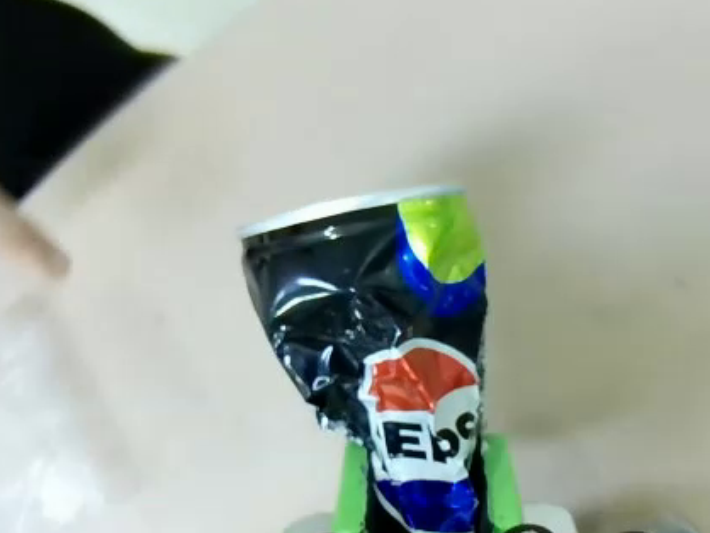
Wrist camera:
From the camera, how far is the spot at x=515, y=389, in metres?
0.24
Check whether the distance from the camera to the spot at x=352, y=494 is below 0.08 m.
No
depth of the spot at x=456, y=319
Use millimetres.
118
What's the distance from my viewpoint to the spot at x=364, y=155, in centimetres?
25
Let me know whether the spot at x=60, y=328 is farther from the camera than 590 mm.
No
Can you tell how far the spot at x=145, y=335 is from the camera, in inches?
11
